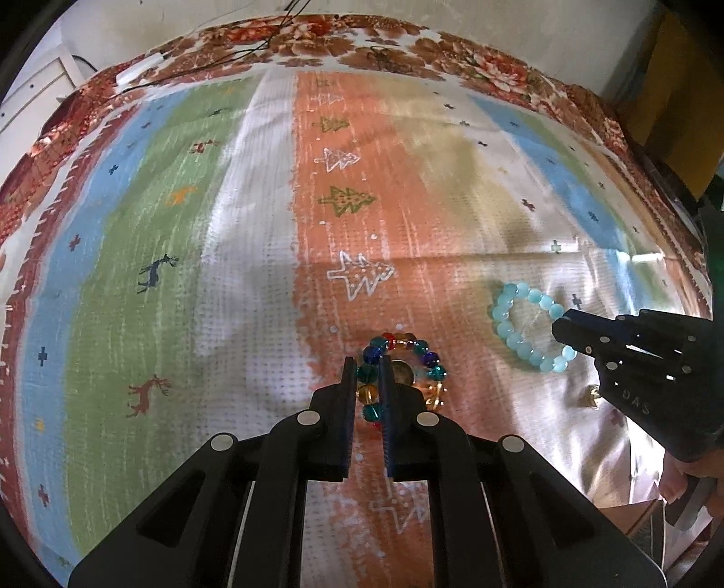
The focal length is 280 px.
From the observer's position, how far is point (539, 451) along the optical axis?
0.135 m

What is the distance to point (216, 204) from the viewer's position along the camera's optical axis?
0.188 meters

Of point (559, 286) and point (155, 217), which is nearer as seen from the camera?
point (155, 217)

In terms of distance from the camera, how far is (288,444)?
0.066 m

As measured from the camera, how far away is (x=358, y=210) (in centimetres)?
20.4

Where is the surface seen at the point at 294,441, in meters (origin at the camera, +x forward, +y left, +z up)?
(0.067, 0.020, -0.039)

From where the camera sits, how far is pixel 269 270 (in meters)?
0.168

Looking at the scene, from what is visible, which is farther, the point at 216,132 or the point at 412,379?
the point at 216,132

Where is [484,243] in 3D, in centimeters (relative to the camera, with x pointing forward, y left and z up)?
(20.8, -9.5, 4.5)

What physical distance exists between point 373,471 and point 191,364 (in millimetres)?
114

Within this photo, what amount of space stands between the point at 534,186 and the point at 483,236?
152mm

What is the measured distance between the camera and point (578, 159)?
1.314ft

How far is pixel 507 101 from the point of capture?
468 mm

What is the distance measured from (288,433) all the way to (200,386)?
0.290ft

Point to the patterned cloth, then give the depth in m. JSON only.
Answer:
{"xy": [253, 253], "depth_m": 0.172}

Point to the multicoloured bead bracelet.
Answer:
(400,376)

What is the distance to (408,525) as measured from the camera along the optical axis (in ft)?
0.354

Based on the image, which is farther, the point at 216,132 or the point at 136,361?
the point at 216,132

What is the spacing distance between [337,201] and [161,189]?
0.548 feet
